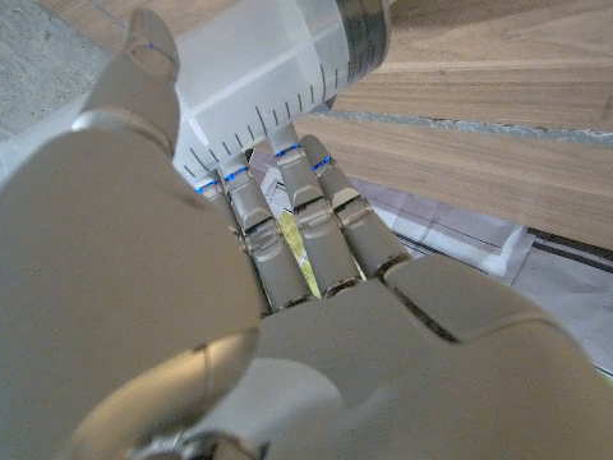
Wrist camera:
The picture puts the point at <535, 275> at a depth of 0.429 m.
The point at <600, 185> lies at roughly 0.273 m from the camera.
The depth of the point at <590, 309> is 0.389 m.
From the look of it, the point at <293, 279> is 0.119 m from the camera.
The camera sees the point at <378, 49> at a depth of 0.129 m.
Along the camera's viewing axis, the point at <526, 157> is 0.283 m out.
